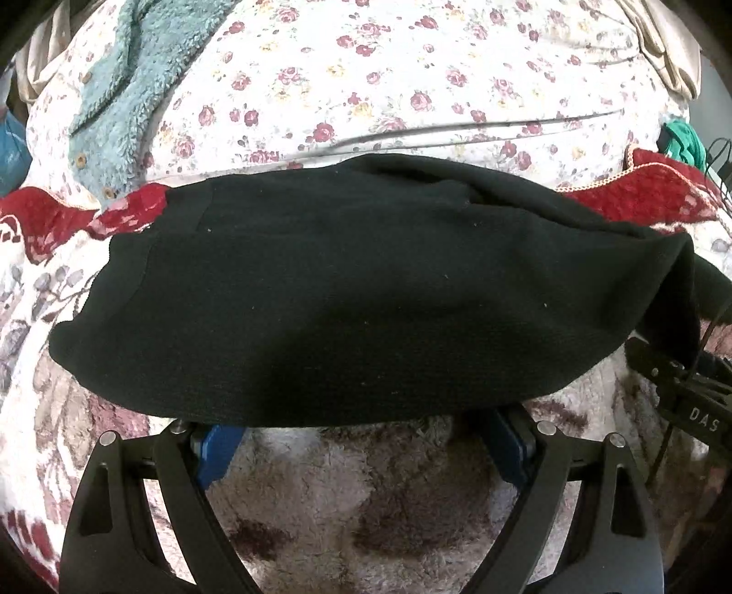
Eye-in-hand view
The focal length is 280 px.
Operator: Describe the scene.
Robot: A black cloth hangs across the middle of the view, with dark gripper jaws below it. Behind it are a plush blanket with red and brownish patterns, a white floral fabric and a fuzzy teal cloth. Part of a dark device marked "DAS" is visible at the right.
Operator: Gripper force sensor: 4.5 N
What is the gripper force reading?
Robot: 4.5 N
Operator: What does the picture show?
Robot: A gripper's two jaws are at a piece of black cloth above a bed-like surface covered with patterned, fuzzy blankets.
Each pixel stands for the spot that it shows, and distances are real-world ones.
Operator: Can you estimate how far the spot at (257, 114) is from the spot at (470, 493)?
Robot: roughly 39.1 centimeters
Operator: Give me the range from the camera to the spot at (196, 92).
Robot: 25.4 centimeters, roughly.
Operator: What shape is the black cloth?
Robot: It is a wide, draped shape with a rounded lower edge.
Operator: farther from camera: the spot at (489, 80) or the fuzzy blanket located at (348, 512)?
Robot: I think the spot at (489, 80).
